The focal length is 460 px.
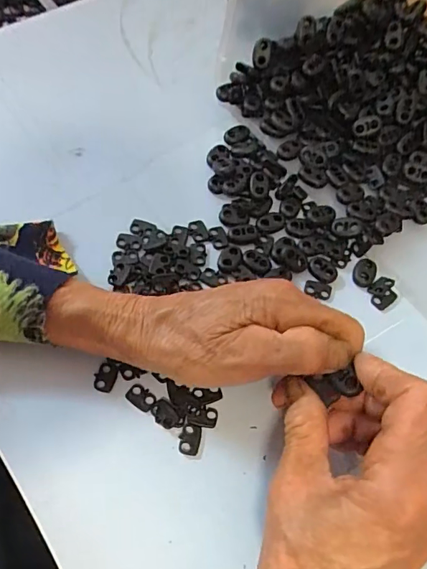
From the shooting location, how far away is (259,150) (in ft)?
1.227

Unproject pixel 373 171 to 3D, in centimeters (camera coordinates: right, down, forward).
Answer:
(11.9, -8.1, 36.8)

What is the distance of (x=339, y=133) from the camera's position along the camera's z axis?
37.7 cm

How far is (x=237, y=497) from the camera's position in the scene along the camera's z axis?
246mm

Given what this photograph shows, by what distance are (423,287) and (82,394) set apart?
240 millimetres

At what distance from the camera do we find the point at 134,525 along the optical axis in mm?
235

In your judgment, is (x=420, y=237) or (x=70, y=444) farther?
(x=420, y=237)

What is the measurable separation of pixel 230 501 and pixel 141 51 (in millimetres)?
381

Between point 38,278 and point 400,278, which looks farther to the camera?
point 400,278

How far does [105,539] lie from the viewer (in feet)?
0.757

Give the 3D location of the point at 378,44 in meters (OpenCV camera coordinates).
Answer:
(0.128, -0.184, 0.401)

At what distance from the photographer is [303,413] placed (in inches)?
8.28

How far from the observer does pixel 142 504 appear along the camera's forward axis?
241 mm

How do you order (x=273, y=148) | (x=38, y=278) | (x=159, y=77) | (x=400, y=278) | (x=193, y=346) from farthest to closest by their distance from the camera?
(x=159, y=77) > (x=273, y=148) > (x=400, y=278) > (x=38, y=278) > (x=193, y=346)

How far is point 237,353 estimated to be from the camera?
0.214 meters

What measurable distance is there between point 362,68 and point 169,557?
0.380 m

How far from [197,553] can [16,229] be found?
0.240 metres

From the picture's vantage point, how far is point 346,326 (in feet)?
0.746

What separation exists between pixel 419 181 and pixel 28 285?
0.948 feet

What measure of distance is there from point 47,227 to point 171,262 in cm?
8.9

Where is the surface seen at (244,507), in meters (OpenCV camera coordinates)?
(0.017, 0.126, 0.243)

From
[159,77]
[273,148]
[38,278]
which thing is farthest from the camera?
[159,77]
